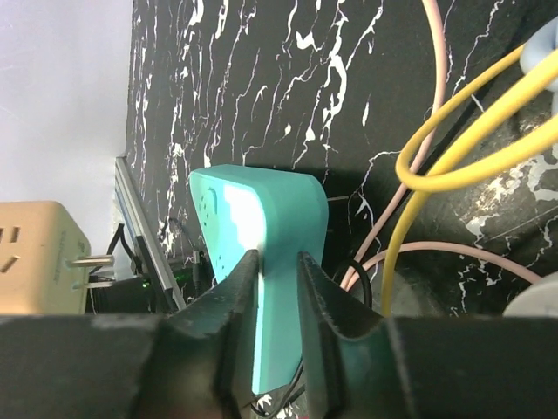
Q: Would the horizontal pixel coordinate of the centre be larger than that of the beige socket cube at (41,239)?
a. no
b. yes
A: b
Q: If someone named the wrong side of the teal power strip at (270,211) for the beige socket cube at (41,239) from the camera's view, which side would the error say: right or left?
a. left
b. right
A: b
